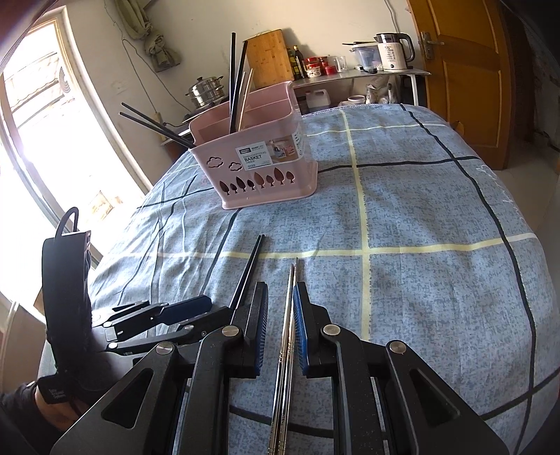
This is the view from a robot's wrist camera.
In this image, the depth of the spot at (302,248) is roughly 21.8 centimetres.
The spot at (263,226) lies at roughly 26.2 centimetres from the camera.
Of the spot at (247,267) and the spot at (118,313), the one farther from the camera is the spot at (247,267).
Of the spot at (335,365) and the spot at (422,315), the one sitting further away is the spot at (422,315).
The estimated distance from the spot at (335,365) to the spot at (118,313) is 19.3 centimetres.
The spot at (124,172) sits 122.1 centimetres from the camera.
